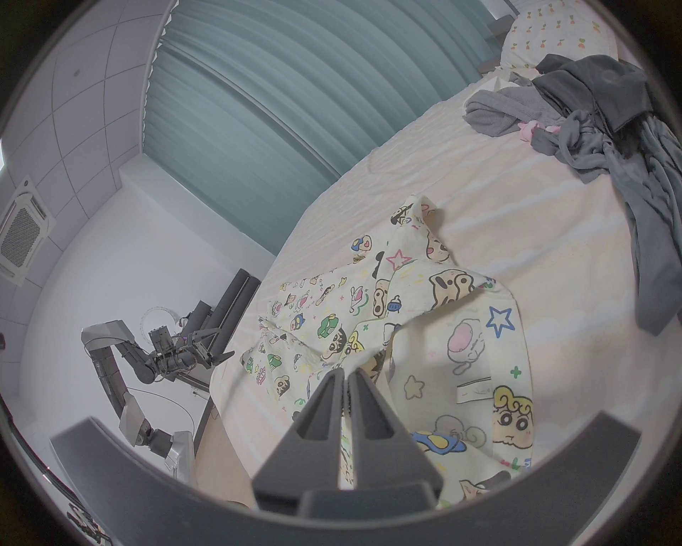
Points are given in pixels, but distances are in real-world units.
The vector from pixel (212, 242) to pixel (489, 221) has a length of 269.3 cm.
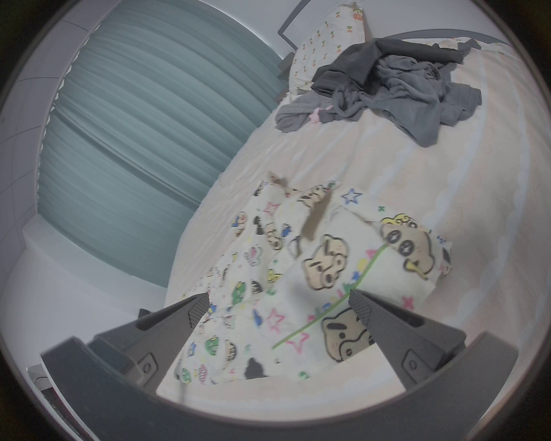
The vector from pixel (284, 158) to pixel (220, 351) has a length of 46.0 cm.
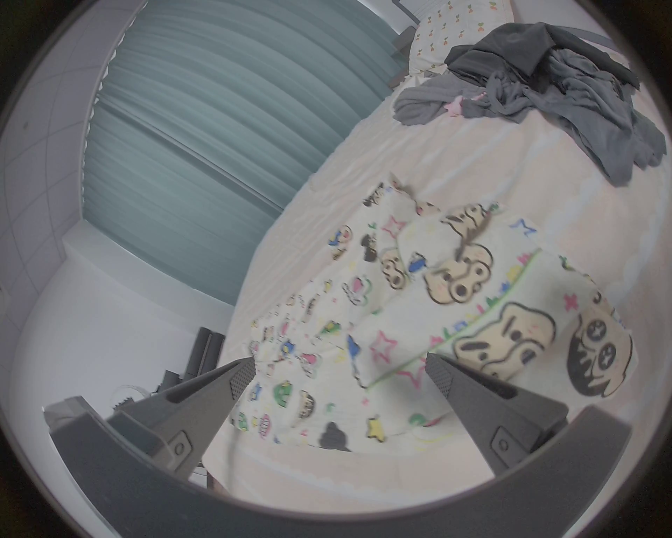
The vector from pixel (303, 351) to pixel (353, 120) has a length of 147.8 cm.
